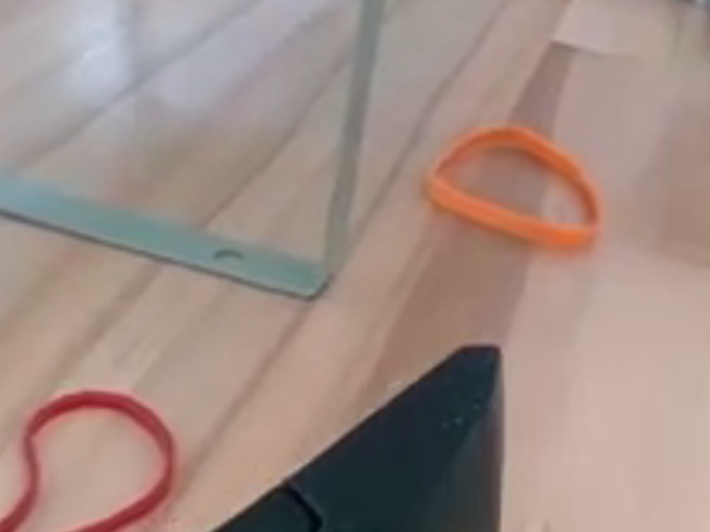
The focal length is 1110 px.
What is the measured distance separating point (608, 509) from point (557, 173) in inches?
5.97

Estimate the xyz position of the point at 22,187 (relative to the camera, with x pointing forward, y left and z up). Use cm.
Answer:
(32.3, 8.8, 2.2)

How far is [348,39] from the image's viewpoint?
43.9cm

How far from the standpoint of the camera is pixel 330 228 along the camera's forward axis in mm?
286

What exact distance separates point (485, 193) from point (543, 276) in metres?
0.046

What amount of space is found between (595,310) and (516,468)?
0.070m

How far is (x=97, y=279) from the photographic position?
294 mm

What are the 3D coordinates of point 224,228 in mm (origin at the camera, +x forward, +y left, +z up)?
(318, 34, 11)

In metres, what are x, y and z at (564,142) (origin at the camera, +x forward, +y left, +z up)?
(0.387, -0.075, 0.044)

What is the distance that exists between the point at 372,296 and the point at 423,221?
4.3cm

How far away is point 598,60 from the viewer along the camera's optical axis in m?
0.455

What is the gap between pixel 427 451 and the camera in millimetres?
83

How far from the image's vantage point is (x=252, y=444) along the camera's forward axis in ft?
0.817

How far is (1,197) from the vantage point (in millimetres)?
317

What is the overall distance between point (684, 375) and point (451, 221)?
8.7cm

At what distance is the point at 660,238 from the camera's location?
33.9 cm

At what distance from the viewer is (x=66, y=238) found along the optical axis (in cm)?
30.7
